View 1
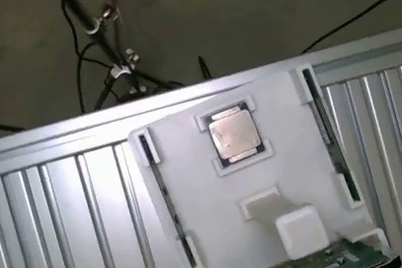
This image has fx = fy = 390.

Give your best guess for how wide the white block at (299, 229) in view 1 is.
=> About 2.8 cm across.
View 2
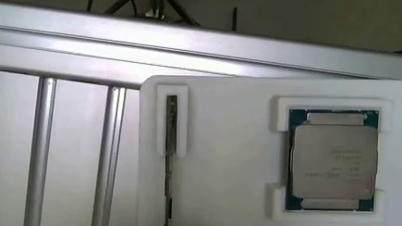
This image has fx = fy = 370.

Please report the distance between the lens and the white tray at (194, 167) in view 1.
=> It's 38.7 cm away.
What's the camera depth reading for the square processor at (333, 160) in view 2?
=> 18.2 cm, roughly.
